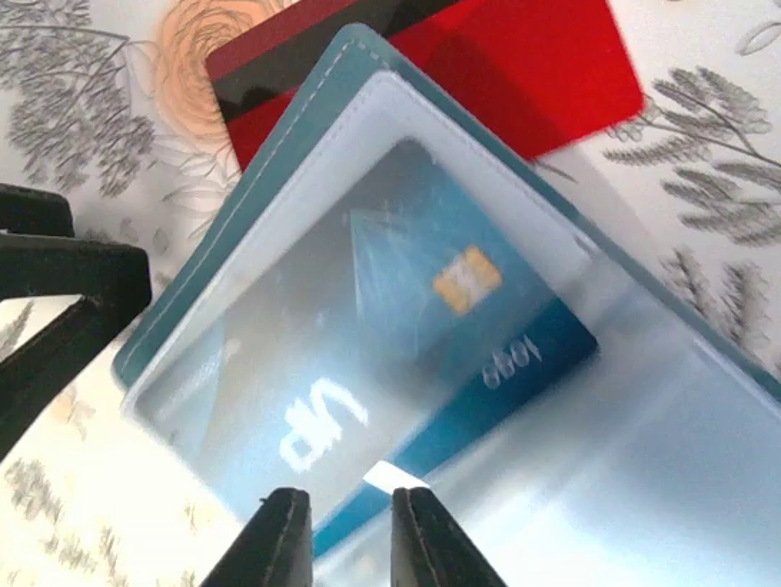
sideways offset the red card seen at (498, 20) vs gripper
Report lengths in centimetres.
2.7 to the right

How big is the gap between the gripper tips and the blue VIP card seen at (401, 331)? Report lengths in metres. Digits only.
0.039

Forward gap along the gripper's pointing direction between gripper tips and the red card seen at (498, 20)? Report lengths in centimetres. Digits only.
6.6

